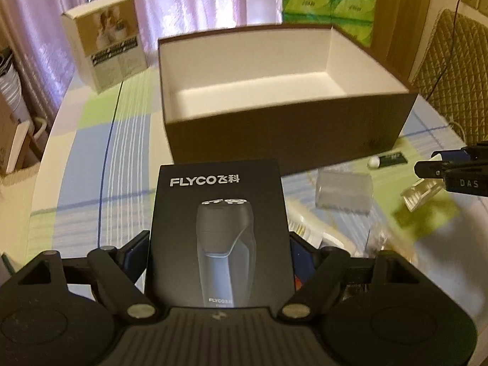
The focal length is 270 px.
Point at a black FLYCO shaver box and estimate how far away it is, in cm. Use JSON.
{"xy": [220, 236], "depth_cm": 11.7}
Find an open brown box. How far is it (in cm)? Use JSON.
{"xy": [289, 136], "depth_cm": 29.2}
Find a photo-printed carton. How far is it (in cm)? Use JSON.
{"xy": [106, 40], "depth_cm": 45.0}
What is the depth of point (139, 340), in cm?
4.8
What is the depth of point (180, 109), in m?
0.461
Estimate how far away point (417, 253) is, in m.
0.251
